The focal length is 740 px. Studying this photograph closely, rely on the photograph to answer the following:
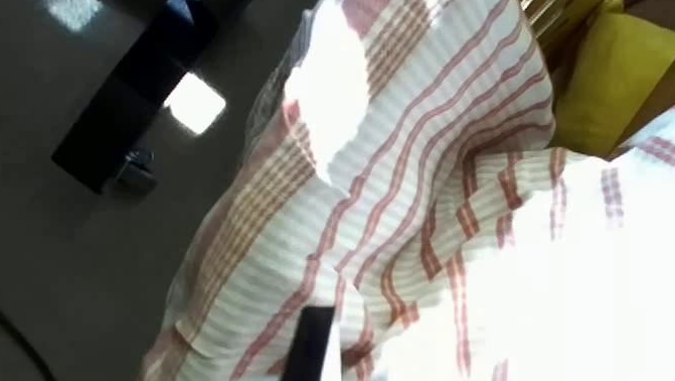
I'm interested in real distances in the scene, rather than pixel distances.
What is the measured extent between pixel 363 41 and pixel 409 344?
0.14 m

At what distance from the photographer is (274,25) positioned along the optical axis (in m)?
1.11

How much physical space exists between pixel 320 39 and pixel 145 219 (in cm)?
87.7

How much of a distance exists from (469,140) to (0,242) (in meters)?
0.91

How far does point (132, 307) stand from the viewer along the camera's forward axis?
111.2 centimetres

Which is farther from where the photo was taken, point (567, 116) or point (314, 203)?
point (567, 116)

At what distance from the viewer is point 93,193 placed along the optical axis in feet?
3.65

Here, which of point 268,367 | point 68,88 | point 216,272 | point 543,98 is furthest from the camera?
point 68,88

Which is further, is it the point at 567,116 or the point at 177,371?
the point at 567,116

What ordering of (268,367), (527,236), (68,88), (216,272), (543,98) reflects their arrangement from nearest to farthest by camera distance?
1. (216,272)
2. (268,367)
3. (527,236)
4. (543,98)
5. (68,88)

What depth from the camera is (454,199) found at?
392 mm

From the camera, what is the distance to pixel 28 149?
110.8cm

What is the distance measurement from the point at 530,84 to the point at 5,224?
0.94m

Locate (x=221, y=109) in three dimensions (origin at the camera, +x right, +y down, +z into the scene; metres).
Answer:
(-0.167, -0.117, 1.111)

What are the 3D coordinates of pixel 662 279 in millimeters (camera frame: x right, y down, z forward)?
(143, 39, 314)

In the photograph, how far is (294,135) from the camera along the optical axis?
0.884 ft

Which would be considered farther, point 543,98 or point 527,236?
point 543,98

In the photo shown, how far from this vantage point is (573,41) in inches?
23.30

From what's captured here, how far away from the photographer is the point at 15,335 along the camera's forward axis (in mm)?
1108

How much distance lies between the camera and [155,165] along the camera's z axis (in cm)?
111.2

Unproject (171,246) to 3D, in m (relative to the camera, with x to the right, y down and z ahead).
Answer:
(-0.244, 0.084, 1.113)

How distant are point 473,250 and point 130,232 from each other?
2.771 feet

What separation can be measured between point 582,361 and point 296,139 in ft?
0.54
